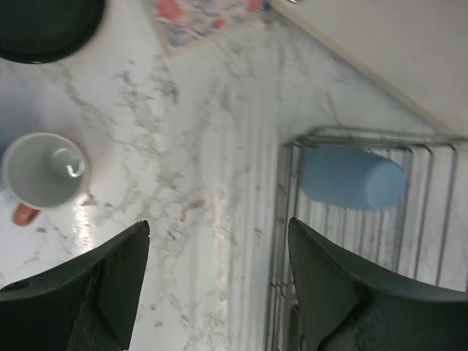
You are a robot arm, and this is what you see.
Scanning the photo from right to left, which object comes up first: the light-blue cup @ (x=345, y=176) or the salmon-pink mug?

The light-blue cup.

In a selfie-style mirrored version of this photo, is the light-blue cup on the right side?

No.

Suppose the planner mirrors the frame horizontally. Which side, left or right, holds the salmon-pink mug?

Right.

